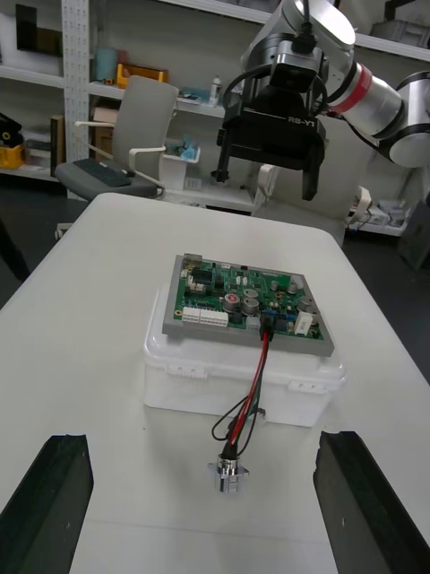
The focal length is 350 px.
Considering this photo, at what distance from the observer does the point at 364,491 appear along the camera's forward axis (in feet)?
0.295

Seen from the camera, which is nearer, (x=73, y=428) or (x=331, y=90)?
(x=73, y=428)

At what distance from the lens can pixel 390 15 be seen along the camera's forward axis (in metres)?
2.297

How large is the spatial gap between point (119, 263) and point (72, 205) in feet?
6.675

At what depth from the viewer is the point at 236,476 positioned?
34.3cm

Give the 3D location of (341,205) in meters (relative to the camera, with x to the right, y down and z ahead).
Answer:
(0.685, -0.422, 1.851)

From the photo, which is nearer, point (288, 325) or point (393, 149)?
point (288, 325)

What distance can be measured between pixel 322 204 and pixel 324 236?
0.859 meters

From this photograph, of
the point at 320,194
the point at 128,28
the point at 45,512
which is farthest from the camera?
the point at 128,28

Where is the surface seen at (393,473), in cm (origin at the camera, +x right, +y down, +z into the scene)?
(22.7, 23.4, 43.4)

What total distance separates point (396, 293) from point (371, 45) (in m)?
1.582

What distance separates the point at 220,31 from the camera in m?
2.351

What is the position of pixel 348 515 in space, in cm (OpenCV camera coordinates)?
(3.6, 6.0, 9.1)

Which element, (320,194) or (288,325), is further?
(320,194)

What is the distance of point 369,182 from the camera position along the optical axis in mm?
2968

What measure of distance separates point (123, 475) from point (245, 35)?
9.081ft

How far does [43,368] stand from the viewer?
47.2cm

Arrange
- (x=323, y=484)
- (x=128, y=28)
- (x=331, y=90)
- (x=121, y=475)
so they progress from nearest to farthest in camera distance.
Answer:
(x=323, y=484), (x=121, y=475), (x=331, y=90), (x=128, y=28)

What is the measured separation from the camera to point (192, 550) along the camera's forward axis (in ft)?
1.074

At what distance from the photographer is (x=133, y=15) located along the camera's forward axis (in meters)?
2.309

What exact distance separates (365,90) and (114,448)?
1.947 ft

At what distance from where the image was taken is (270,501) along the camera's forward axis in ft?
1.241

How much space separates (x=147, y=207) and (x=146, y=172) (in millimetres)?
881
